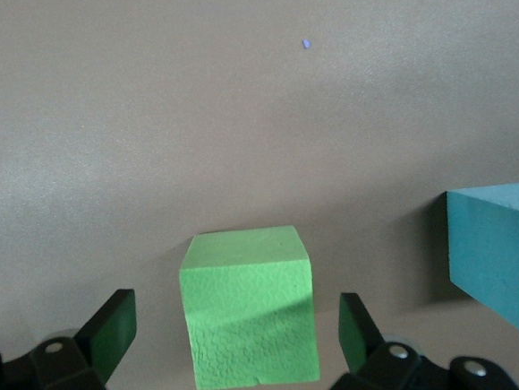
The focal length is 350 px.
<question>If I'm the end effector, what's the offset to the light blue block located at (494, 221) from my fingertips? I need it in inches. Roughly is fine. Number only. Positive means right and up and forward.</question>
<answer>[5, 2, 0]</answer>
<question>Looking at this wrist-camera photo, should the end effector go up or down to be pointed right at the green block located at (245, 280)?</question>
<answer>up</answer>
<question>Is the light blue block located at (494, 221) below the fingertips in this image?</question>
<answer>no</answer>
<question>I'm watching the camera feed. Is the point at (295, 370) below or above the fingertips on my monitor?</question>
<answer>below</answer>
